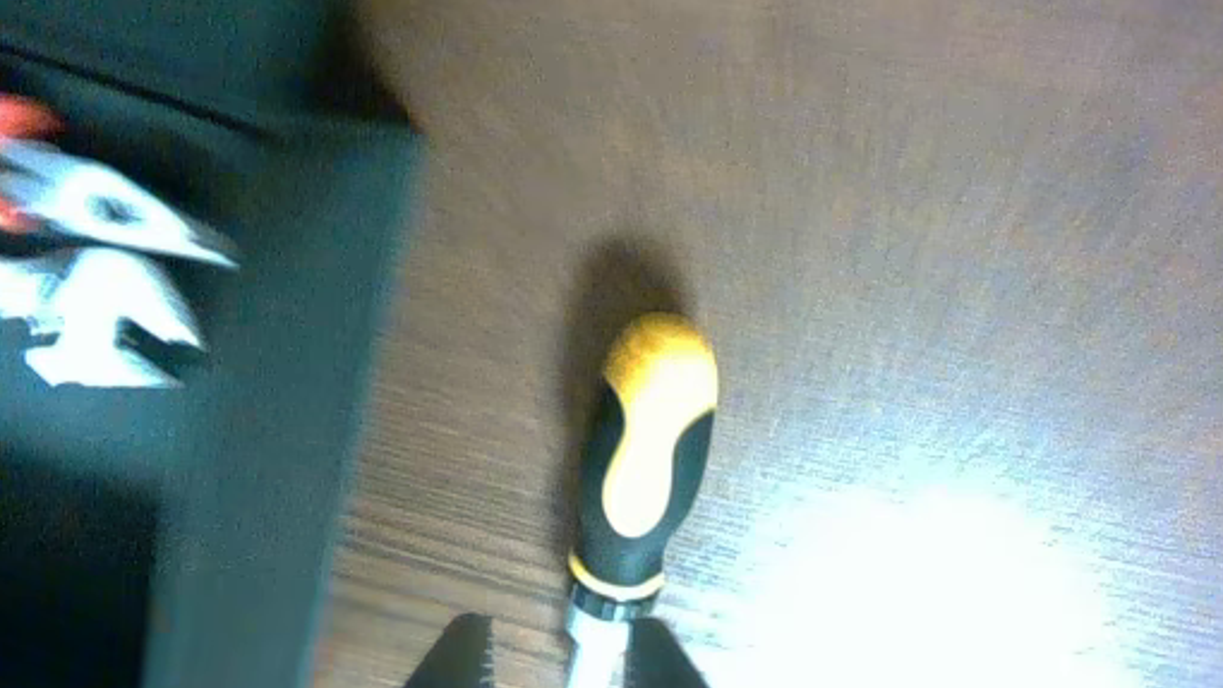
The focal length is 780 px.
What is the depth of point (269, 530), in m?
0.175
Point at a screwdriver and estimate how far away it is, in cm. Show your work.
Position in the image: (651, 430)
Edges: (580, 504), (678, 528)
Size in the image = √((678 − 580)² + (528 − 504)²) = 101 px
Physical size ≈ 2.3 cm
Depth = focal length × physical size ÷ size in the image = 780 × 2.3 ÷ 101 = 17.8 cm
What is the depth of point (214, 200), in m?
0.195
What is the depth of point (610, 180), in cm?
18.6
